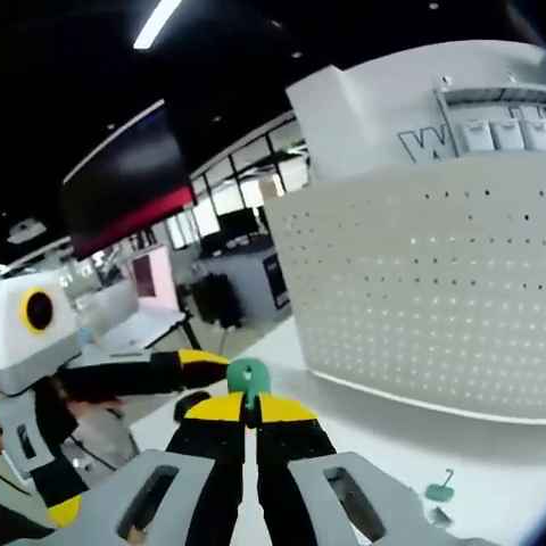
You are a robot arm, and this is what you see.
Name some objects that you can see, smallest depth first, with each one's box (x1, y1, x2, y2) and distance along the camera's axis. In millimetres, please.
1. black television: [61, 101, 193, 258], 605 mm
2. black television: [200, 231, 229, 257], 2997 mm
3. black television: [217, 208, 258, 240], 3065 mm

